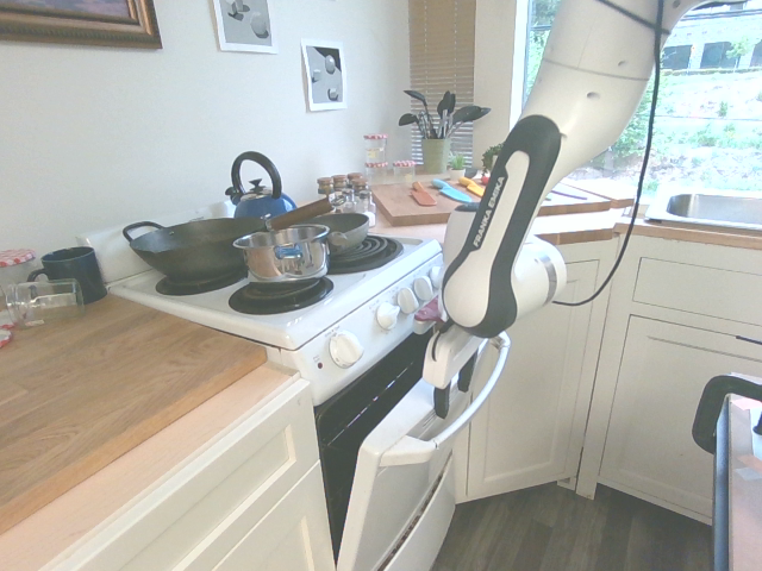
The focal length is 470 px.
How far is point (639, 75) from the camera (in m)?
0.466
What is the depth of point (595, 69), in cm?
46.1
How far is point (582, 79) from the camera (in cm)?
46.9
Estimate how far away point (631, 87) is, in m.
0.469
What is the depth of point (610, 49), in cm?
45.1
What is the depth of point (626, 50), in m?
0.450
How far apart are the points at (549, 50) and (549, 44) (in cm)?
0.8
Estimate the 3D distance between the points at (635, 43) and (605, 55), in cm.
2.8
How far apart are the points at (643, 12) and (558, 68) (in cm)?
8.2
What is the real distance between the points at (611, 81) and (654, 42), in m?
0.049
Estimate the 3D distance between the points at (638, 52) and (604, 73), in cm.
3.5
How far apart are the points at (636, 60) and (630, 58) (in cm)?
0.7
